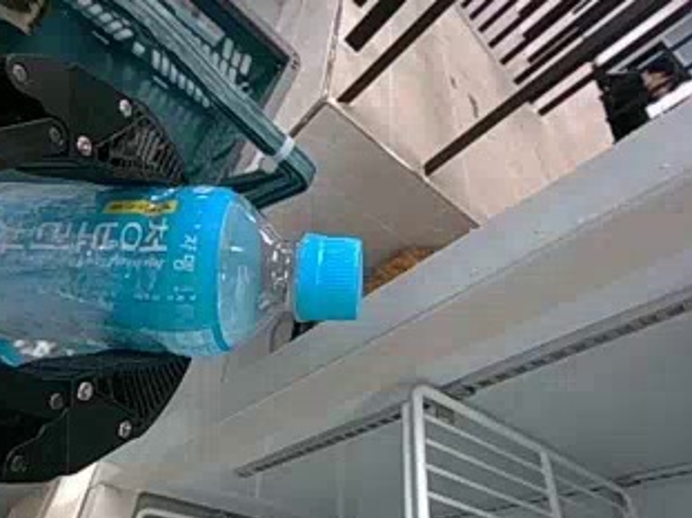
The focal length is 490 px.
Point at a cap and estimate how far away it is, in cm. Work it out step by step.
Location: (328, 276)
Edges: (328, 236), (328, 319)
Size in the image = 319 - 236 = 83 px
Real size ≈ 3.2 cm
Depth = focal length * real size / size in the image = 490 * 3.2 / 83 = 18.9 cm
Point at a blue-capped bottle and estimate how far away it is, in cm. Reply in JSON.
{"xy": [87, 261], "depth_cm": 17.1}
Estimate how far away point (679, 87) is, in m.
4.164
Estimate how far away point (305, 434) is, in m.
0.432
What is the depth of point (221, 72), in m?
0.217
